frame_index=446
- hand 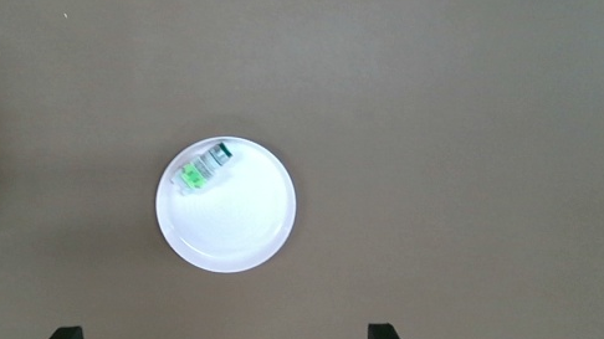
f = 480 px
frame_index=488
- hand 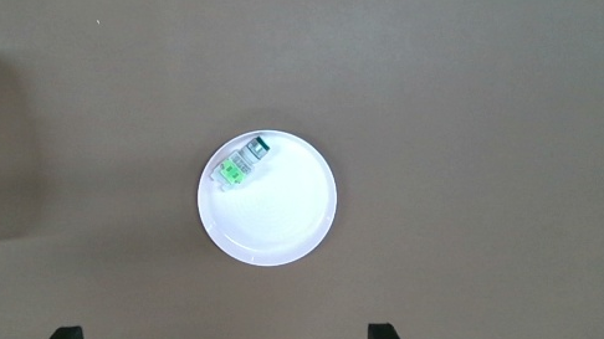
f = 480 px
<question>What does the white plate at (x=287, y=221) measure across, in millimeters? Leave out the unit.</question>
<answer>184</answer>
